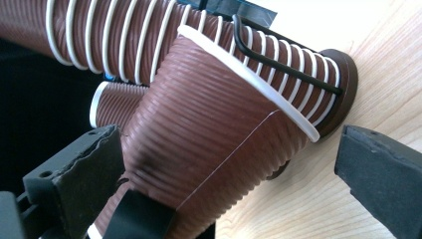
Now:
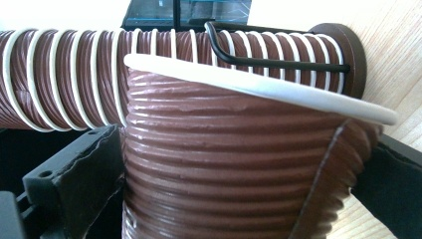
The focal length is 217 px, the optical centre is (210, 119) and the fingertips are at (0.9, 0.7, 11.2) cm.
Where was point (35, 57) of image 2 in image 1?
out of view
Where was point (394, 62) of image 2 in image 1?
[377, 97]
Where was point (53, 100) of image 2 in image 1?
[83, 37]
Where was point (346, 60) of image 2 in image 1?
[341, 85]
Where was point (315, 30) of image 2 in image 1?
[324, 53]
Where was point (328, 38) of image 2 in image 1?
[333, 63]
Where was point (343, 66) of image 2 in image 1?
[337, 89]
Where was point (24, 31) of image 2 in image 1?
out of view
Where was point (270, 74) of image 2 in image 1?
[275, 74]
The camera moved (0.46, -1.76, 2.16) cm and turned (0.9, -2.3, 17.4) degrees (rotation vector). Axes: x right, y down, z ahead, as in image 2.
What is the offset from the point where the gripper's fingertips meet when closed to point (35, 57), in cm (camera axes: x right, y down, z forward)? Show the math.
Same point in image 1: out of view, so can't triangulate
Depth ≈ 15.1 cm
Right of the camera = (x - centre x) × depth / focal length = (35 - 210) × 15.1 / 217 = -12.2 cm
Down from the camera = (y - centre y) × depth / focal length = (57 - 119) × 15.1 / 217 = -4.3 cm
From the fingertips = (right, down, depth) - fingertips = (-12.2, -4.3, 15.1) - (0.9, 0.7, 11.2) = (-13.1, -5.0, 3.9) cm
Would the fingertips close on that exact spot? no
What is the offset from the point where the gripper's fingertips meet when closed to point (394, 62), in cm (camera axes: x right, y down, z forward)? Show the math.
Same point in image 1: (377, 97)
Lens distortion: small
Without the rotation = (377, 97) rotated by (-0.9, 2.3, -17.4) degrees = (376, 48)
Parallax in x = 376 - 394 = -18 px
Pixels from centre = 376 - 210 = 166 px
Depth = (focal length × move right - pixels from centre × move ahead) / parallax = (217 × 0.46 - 166 × 2.16) / (-18) = (99.82 - 358.56) / (-18) = -258.74 / (-18) = 14.4 cm
Right of the camera ≈ 12.4 cm
Down from the camera ≈ -3.8 cm
From the fingertips = (right, down, depth) - fingertips = (12.4, -3.8, 14.4) - (0.9, 0.7, 11.2) = (11.5, -4.5, 3.2) cm
Would the fingertips close on that exact spot? no
